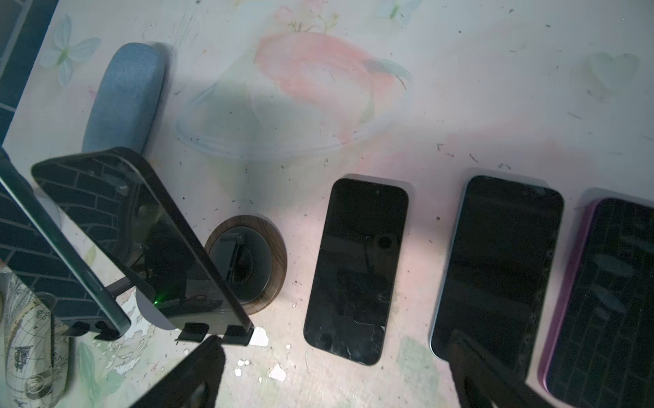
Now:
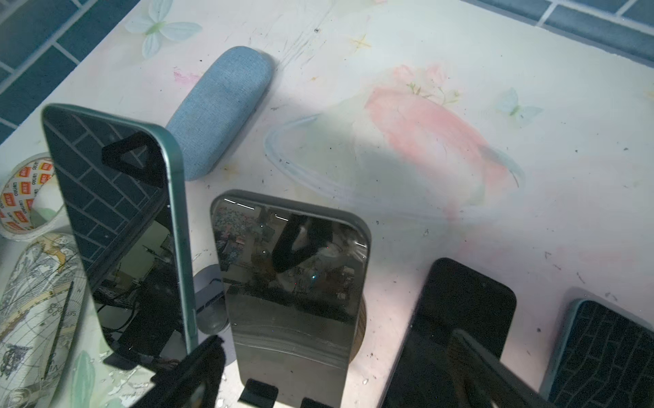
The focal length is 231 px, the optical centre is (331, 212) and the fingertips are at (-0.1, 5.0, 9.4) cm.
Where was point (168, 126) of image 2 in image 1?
[84, 139]
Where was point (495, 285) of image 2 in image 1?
[388, 190]
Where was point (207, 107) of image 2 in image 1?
[111, 111]
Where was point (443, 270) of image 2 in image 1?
[340, 191]
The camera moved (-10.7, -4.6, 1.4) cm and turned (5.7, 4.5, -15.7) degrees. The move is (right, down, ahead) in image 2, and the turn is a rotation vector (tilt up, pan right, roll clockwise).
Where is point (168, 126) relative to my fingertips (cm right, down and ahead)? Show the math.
Same point in image 1: (84, 139)
Lens distortion: small
Without the rotation = (84, 139) rotated by (-5.7, -4.5, 15.7) degrees = (82, 89)
Disparity in x = 82 − 168 = -86 px
Pixels from centre = 82 − 331 = -249 px
Depth = (focal length × move right − pixels from centre × move ahead) / disparity = (231 × (-10.7) − (-249) × 1.4) / (-86) = (-2471.7 − (-348.6)) / (-86) = -2123.1 / (-86) = 24.7 cm
Right of the camera ≈ -17.6 cm
Down from the camera ≈ -8.7 cm
Offset = (right, down, depth) − fingertips = (-17.6, -8.7, 24.7) − (-0.1, 5.0, 9.4) = (-17.5, -13.7, 15.3) cm
Between the fingers? no
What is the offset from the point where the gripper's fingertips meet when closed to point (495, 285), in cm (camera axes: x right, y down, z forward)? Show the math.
Same point in image 1: (388, 190)
Lens distortion: small
Without the rotation = (388, 190) rotated by (-5.7, -4.5, 15.7) degrees = (370, 226)
Disparity in x = 370 − 495 = -125 px
Pixels from centre = 370 − 331 = 39 px
Depth = (focal length × move right − pixels from centre × move ahead) / disparity = (231 × (-10.7) − 39 × 1.4) / (-125) = (-2471.7 − 54.6) / (-125) = -2526.3 / (-125) = 20.2 cm
Right of the camera ≈ 14.4 cm
Down from the camera ≈ 6.0 cm
Offset = (right, down, depth) − fingertips = (14.4, 6.0, 20.2) − (-0.1, 5.0, 9.4) = (14.5, 1.0, 10.8) cm
Between the fingers? no
